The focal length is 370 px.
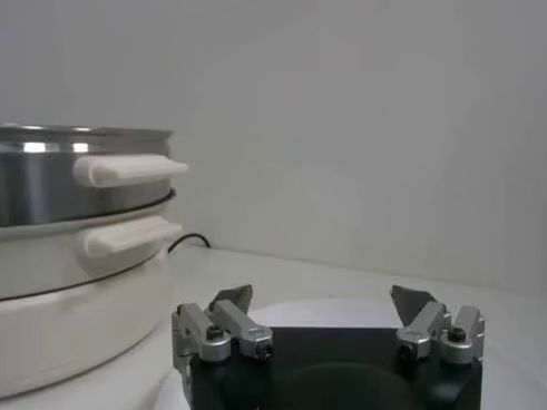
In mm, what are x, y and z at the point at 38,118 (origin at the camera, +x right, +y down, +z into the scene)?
(-505, -187, 833)

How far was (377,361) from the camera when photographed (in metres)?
0.137

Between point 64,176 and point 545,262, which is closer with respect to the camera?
point 64,176

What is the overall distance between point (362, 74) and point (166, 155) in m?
0.332

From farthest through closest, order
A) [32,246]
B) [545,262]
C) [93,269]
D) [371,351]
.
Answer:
[545,262] > [93,269] > [32,246] > [371,351]

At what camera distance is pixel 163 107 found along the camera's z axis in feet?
2.318

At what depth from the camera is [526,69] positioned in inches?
18.21

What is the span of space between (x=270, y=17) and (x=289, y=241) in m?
0.376

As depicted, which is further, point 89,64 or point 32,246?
point 89,64

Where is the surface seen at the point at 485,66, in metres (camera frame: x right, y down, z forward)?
(0.295, -0.193, 0.481)

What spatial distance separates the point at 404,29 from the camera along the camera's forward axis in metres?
0.516

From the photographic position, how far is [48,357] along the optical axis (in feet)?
1.014

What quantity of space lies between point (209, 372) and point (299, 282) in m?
0.429

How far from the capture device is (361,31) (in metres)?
0.542

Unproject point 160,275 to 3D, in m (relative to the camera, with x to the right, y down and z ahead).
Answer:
(-0.121, 0.077, 0.409)

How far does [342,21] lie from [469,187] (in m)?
0.317

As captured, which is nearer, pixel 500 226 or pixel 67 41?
pixel 500 226

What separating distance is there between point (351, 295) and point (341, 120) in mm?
272

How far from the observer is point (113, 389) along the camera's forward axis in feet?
1.093

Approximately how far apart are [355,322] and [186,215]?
1.384 ft

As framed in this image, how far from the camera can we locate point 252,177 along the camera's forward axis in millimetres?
657

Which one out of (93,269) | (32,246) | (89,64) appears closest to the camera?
(32,246)

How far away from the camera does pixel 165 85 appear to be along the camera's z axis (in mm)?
696
